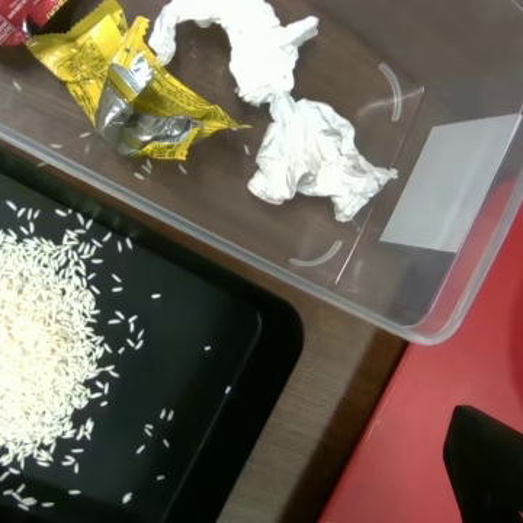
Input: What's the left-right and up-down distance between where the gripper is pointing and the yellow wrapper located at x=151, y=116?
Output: I'd say 3.6 centimetres to the left and 3.2 centimetres up.
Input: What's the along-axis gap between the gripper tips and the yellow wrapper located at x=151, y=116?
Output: It's 18.5 centimetres.
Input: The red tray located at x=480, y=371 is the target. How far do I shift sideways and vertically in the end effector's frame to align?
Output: The in-plane displacement from the gripper axis to the red tray located at x=480, y=371 amounts to 19.5 centimetres to the right and 15.6 centimetres down.
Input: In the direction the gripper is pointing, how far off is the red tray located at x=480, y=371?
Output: It's 21.1 centimetres.
